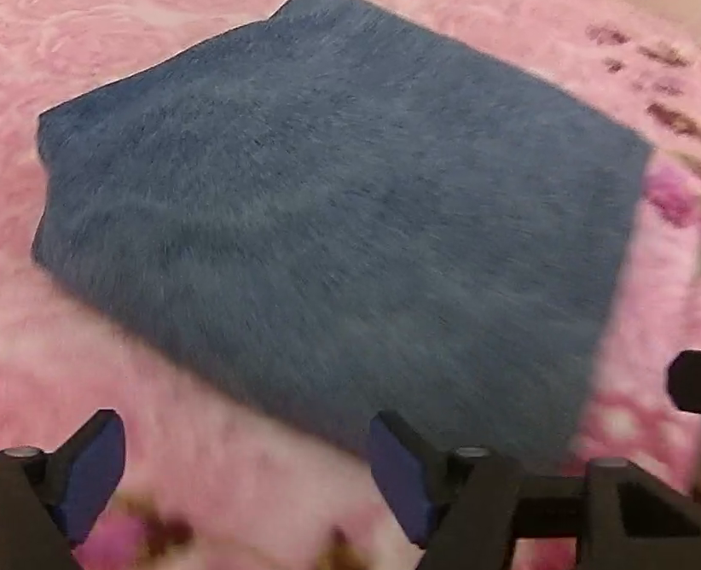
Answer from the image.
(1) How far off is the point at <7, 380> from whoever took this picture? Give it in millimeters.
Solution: About 236 mm
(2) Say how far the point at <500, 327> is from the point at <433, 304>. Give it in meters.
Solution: About 0.029 m
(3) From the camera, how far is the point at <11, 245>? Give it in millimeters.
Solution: About 296 mm
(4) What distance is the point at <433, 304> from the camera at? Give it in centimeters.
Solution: About 25.6 cm
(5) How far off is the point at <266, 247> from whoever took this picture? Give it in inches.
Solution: About 10.5 in
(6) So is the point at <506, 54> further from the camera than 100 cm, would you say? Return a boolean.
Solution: False
